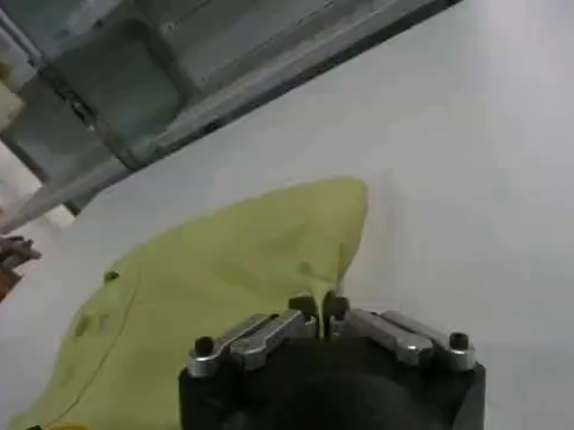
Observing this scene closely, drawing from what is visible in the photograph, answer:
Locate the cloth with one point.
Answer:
[223, 286]

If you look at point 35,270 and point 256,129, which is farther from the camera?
point 35,270

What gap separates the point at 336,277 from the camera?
9.30 inches

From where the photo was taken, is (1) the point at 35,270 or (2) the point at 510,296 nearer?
(2) the point at 510,296

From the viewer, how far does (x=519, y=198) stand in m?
0.202

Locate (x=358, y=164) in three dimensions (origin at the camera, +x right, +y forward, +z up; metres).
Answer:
(0.060, 0.322, 0.042)

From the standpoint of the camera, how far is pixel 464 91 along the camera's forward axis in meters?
0.312

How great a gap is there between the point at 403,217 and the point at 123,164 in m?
1.083

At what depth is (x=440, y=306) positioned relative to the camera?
183mm

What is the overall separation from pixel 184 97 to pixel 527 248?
1.411 metres

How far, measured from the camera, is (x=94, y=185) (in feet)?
4.523

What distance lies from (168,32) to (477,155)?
136.3 cm

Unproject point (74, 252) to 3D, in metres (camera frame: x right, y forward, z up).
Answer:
(-0.316, 0.592, -0.057)

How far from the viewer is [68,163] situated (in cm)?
181.3

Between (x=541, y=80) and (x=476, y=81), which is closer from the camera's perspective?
(x=541, y=80)

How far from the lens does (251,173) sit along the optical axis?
1.423ft

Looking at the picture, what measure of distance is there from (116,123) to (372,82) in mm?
915

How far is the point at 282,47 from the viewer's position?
1.156m
